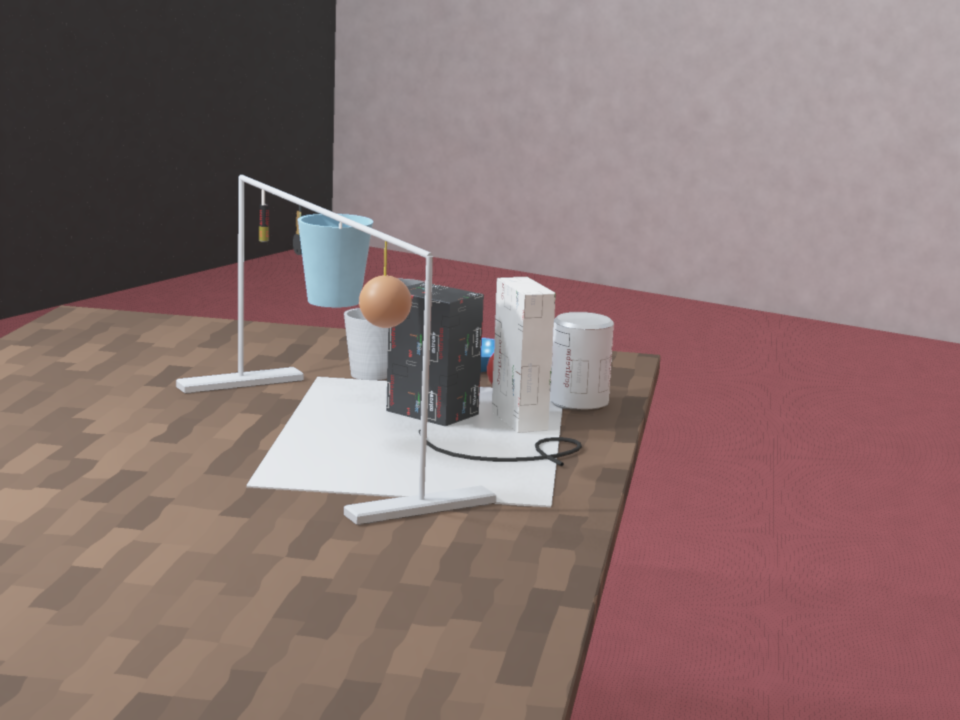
The spot at column 135, row 670 is at a depth of 1.3 metres.
From the look of it, the can at column 581, row 361 is 2.0 metres from the camera.
The z-distance from the camera to the box at column 523, row 354 is 1.9 metres.
